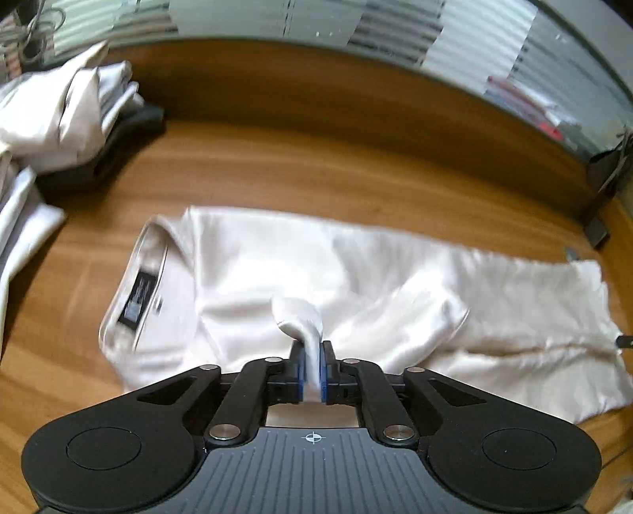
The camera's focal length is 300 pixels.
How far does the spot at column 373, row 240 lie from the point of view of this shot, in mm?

The depth is 251 mm.

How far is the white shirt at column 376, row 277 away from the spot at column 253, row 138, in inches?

9.2 in or so.

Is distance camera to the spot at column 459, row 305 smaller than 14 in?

yep

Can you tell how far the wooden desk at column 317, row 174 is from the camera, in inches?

Its depth is about 12.2 in.

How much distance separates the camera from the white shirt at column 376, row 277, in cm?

The camera is 23.3 cm from the white shirt at column 376, row 277.

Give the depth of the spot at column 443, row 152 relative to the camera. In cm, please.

Close to 37.4 cm.

